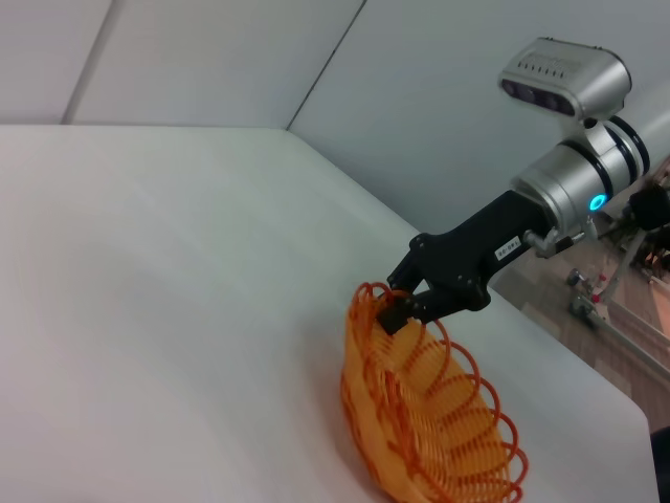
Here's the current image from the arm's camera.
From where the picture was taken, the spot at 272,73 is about 78cm away.
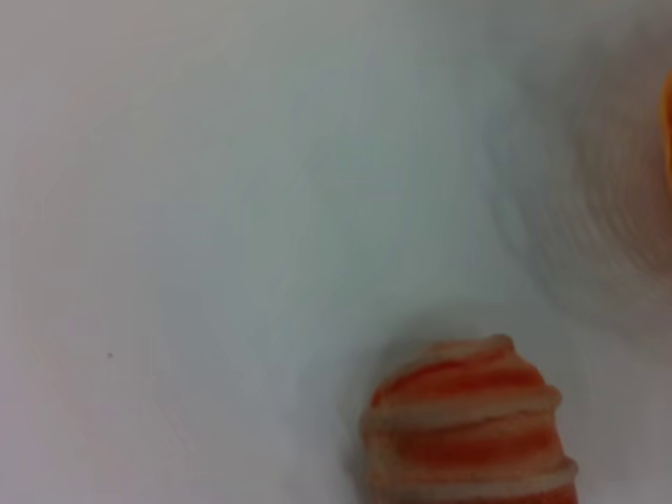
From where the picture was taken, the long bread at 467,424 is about 18cm away.
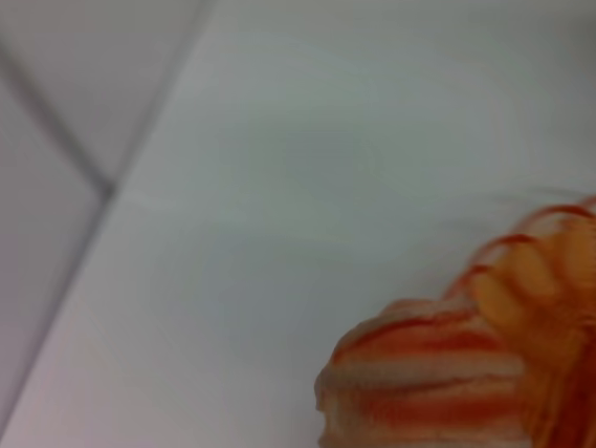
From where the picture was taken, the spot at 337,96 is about 45cm away.
